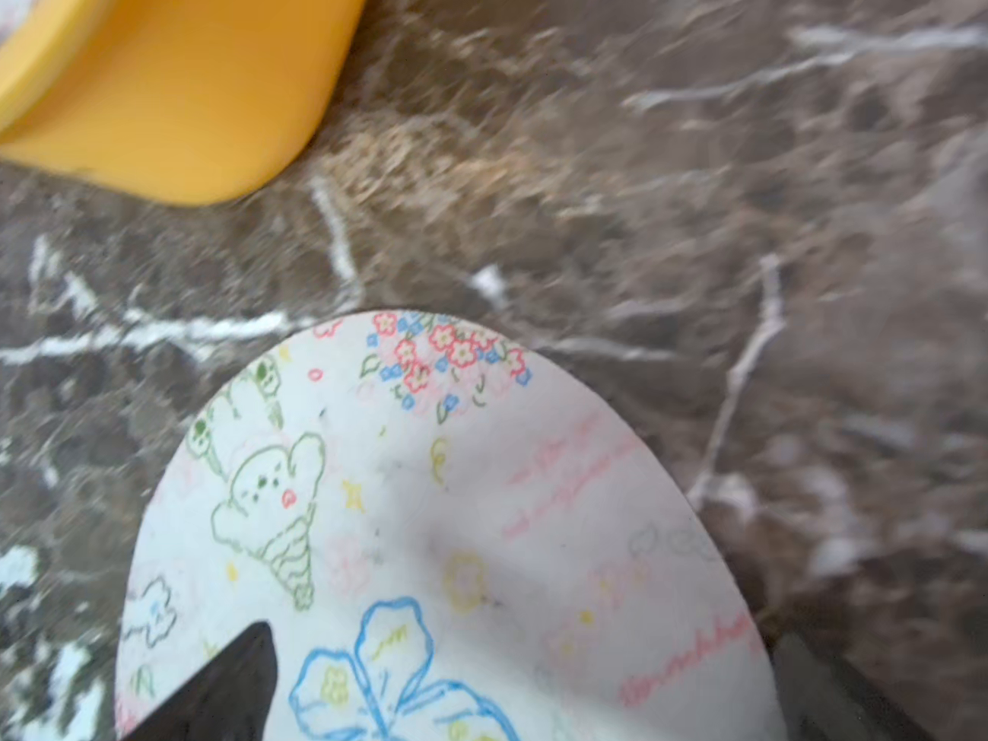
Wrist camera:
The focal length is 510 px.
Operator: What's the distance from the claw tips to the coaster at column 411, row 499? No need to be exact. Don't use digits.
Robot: Forty-five millimetres.
